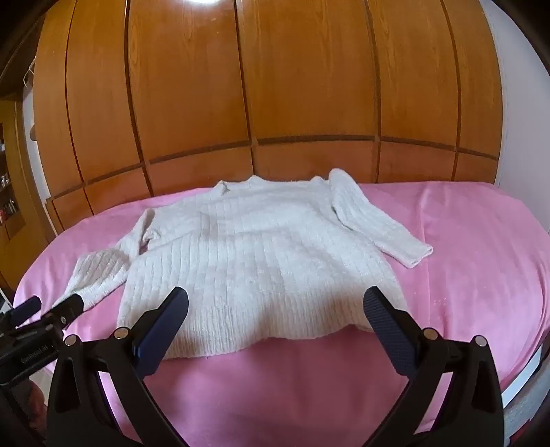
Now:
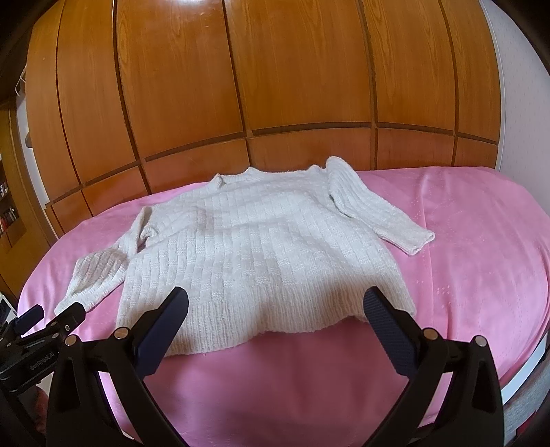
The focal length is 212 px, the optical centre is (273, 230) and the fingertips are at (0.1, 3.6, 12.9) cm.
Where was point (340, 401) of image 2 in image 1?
[339, 406]
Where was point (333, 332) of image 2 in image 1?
[333, 339]
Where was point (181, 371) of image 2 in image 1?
[183, 373]
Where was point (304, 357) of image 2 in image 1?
[305, 362]
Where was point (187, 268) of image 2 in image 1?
[190, 272]
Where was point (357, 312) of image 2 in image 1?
[357, 320]
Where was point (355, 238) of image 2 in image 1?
[356, 250]
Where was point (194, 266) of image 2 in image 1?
[197, 271]
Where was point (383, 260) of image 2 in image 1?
[382, 272]
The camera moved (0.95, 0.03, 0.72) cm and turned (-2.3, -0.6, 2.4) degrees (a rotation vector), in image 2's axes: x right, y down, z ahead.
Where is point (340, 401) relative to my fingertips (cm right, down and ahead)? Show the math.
In image 1: (339, 406)
Lens distortion: too large to triangulate
Estimated depth ≈ 14.2 cm
Right of the camera ≈ 6.3 cm
Down from the camera ≈ 15.9 cm
Offset = (right, down, depth) - fingertips = (6.3, 15.9, 14.2) - (0.1, 3.6, 12.9) = (6.2, 12.3, 1.3) cm
Would the fingertips close on that exact spot? no
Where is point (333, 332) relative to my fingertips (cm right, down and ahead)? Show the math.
In image 1: (333, 339)
Lens distortion: too large to triangulate
Estimated depth ≈ 20.0 cm
Right of the camera ≈ 6.3 cm
Down from the camera ≈ 10.7 cm
Offset = (right, down, depth) - fingertips = (6.3, 10.7, 20.0) - (0.1, 3.6, 12.9) = (6.2, 7.1, 7.1) cm
Would the fingertips close on that exact spot? no
